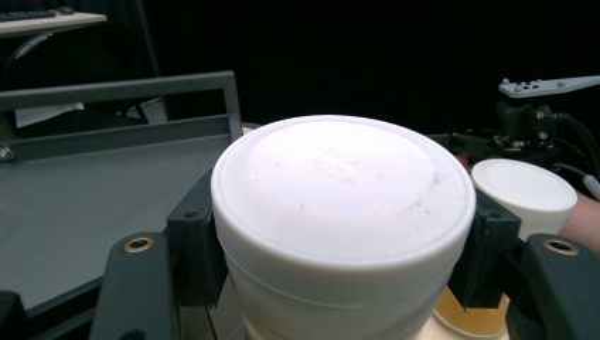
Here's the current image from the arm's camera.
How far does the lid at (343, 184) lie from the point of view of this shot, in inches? 2.8 in.
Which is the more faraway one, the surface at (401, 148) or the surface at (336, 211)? The surface at (401, 148).
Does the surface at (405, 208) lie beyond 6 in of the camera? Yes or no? No.
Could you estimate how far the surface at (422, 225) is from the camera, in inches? 2.4 in.
